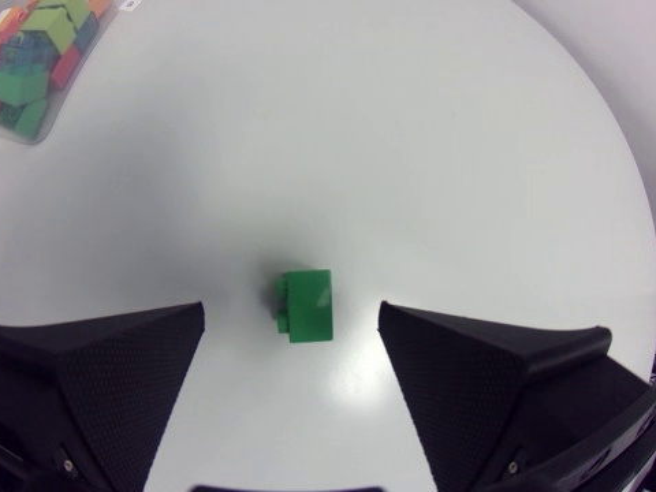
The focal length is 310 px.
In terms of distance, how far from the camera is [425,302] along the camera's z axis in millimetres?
174

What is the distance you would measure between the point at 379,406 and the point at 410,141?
0.528 ft

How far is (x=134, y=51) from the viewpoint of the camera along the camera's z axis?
0.155m

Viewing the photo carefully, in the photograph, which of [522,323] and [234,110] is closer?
[234,110]

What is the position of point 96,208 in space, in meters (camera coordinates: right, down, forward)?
(-0.135, -0.021, 0.144)

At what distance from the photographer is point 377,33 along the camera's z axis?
0.187m

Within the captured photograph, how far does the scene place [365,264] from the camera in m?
0.170

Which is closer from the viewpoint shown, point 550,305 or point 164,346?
point 164,346

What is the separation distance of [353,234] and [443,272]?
0.061m

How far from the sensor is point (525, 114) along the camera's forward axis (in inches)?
8.10

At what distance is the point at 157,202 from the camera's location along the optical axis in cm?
15.2

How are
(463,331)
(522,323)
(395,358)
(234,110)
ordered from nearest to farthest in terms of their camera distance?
(463,331), (395,358), (234,110), (522,323)

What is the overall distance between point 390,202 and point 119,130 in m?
0.171

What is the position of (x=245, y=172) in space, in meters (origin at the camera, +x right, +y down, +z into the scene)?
(-0.045, -0.040, 0.162)

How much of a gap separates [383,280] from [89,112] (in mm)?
217

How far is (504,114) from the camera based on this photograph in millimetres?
201

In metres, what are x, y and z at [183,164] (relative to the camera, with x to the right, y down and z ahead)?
(-0.080, -0.045, 0.156)

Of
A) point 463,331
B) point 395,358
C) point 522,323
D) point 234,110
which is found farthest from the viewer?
point 522,323

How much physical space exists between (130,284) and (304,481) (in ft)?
0.519

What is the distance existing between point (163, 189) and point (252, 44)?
0.113 meters

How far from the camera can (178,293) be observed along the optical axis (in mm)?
150

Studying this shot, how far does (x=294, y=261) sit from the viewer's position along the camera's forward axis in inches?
6.41

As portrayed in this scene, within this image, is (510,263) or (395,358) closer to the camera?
(395,358)
